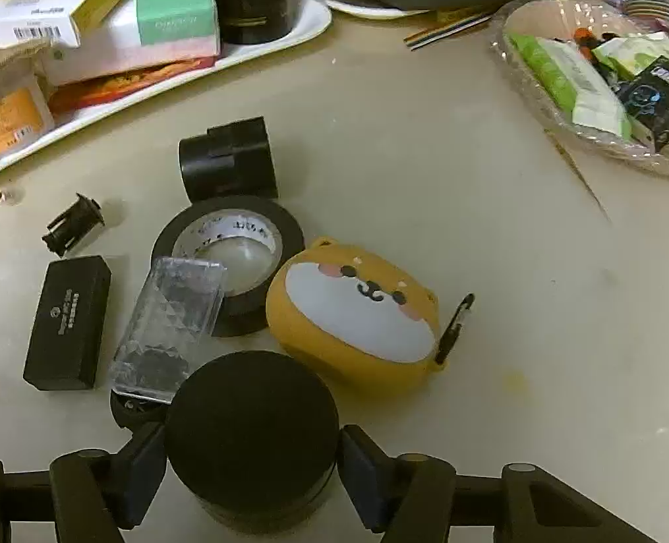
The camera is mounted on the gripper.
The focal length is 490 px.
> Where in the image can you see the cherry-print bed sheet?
not in the image
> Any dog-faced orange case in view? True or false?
true
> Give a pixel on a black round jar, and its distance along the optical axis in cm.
252,439, 12.4 cm
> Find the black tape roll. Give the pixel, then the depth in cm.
231,248, 24.2 cm
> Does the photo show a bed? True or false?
false
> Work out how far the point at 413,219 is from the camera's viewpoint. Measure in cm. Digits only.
26.4
